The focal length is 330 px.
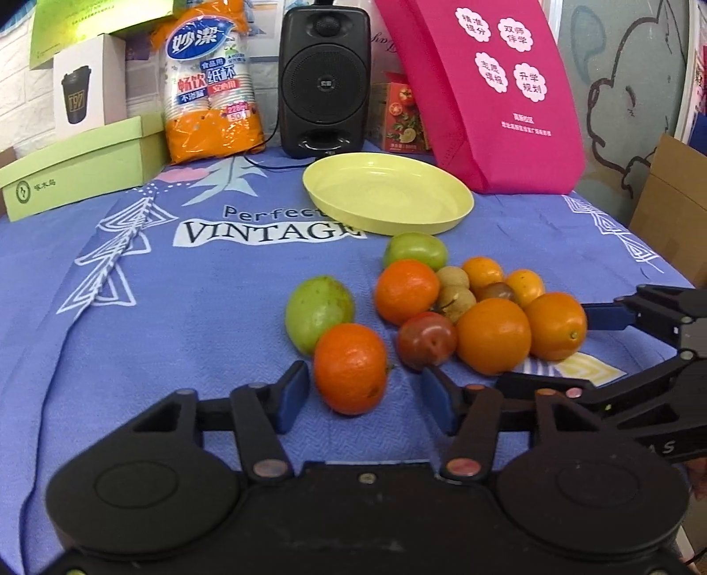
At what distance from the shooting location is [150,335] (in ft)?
0.547

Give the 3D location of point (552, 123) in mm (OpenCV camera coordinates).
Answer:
(309, -279, 431)

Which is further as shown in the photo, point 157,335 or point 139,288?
point 139,288

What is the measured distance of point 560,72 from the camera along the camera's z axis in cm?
41.4

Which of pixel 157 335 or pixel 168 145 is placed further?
pixel 168 145

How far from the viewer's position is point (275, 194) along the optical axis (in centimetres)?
33.7

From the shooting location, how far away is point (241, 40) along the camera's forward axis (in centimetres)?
36.6

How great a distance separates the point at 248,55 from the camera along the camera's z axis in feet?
1.355

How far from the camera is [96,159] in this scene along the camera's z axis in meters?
0.292

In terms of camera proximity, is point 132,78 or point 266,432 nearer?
point 266,432

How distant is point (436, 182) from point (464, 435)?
0.358 m

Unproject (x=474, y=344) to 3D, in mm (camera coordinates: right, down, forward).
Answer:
(56, 27, 161)

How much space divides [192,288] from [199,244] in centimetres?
5.6

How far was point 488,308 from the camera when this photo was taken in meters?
0.167

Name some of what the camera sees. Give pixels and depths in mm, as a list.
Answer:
- black speaker (325, 80): 373 mm
- blue cloth (177, 310): 186 mm
- small orange (351, 368): 132 mm

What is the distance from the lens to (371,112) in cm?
48.9

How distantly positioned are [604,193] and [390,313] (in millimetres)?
1046

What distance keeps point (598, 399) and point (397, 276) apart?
0.410 feet
